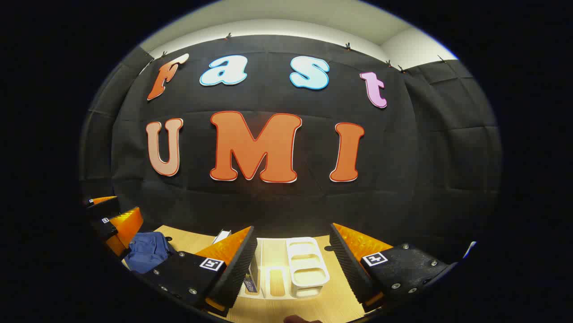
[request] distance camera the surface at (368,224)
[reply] ~68.6 cm
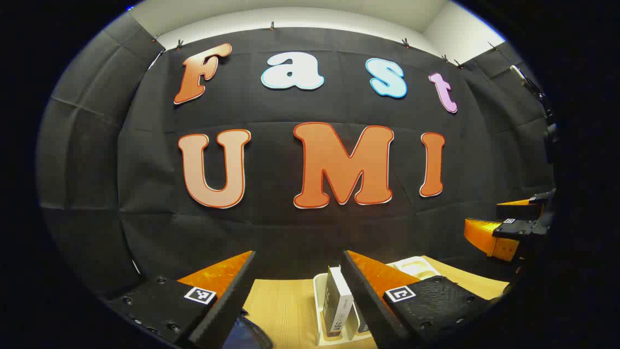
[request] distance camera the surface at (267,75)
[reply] ~57.4 cm
